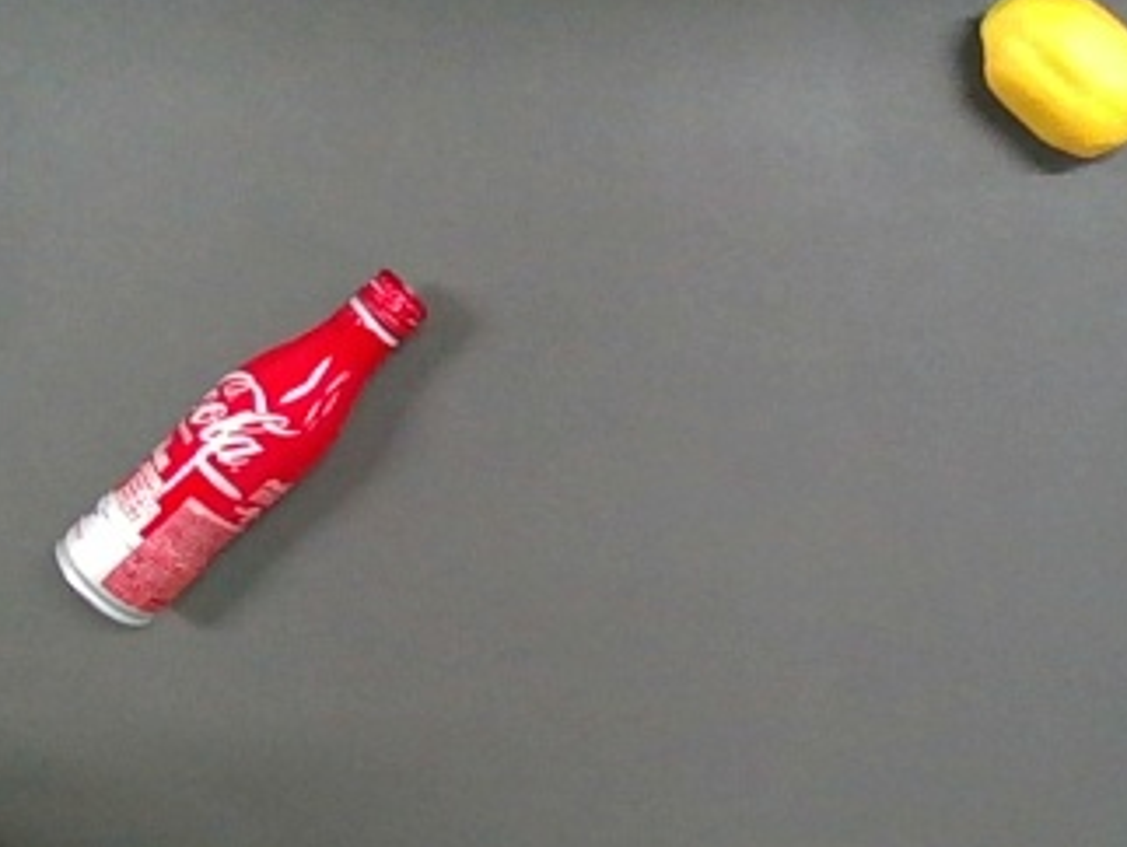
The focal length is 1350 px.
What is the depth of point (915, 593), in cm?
61.3
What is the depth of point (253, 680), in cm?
61.7
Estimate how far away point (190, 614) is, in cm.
61.3
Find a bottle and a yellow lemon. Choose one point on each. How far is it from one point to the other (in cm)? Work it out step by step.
Bottle: pixel (264, 425), depth: about 55.0 cm
Yellow lemon: pixel (1072, 68), depth: about 55.1 cm
Offset across the image: about 36.2 cm
Depth offset = 55.1 - 55.0 = 0.1 cm
Straight-line distance = sqrt(offset across the image^2 + depth offset^2) = sqrt(36.2^2 + 0.1^2) = 36.2 cm
